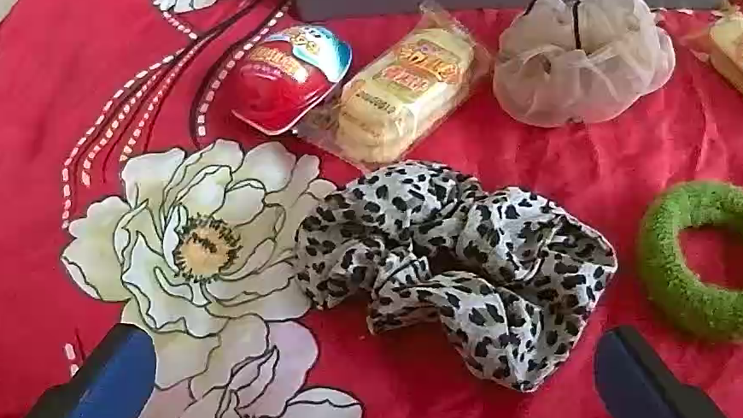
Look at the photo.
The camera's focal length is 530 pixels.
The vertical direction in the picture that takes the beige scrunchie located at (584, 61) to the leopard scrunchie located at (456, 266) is down.
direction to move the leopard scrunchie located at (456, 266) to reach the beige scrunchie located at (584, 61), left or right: right
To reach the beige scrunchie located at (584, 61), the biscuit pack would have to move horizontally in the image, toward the right.
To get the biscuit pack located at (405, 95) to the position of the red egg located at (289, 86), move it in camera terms 51 mm to the left, 5 mm up and 3 mm forward.
